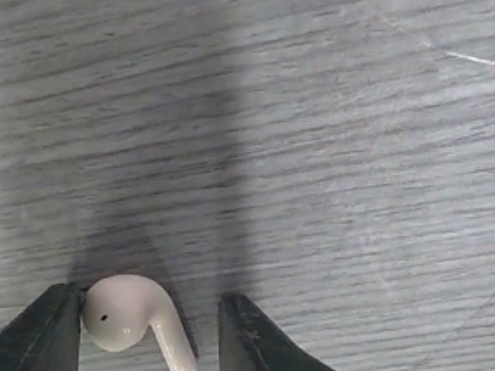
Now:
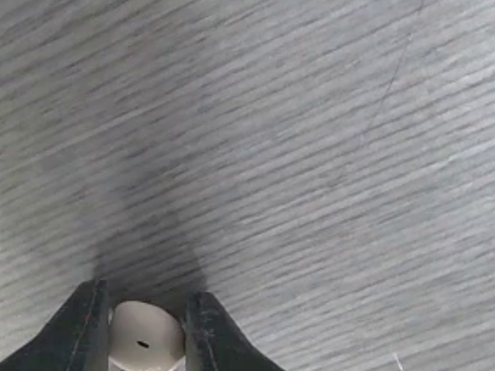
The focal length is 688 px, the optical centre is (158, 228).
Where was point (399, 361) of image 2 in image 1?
out of view
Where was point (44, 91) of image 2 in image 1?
[194, 226]
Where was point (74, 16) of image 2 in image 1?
[245, 172]
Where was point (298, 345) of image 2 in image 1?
out of view
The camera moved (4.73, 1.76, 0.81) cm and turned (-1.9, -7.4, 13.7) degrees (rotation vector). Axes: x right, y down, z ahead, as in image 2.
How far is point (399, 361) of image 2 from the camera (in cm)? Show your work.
In image 1: out of view, so can't triangulate
Estimated depth ≈ 15.3 cm
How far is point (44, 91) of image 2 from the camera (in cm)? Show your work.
In image 1: (194, 226)
Lens distortion: small
With the camera's turn undone = (194, 226) rotated by (1.9, 7.4, -13.7) degrees = (279, 184)
Disparity in x = 279 − 44 = 235 px
Pixels from centre = 279 − 158 = 121 px
Depth = (focal length × move right − pixels from centre × move ahead) / disparity = (688 × 4.73 − 121 × 0.81) / 235 = (3254.24 − 98.01) / 235 = 3156.23 / 235 = 13.4 cm
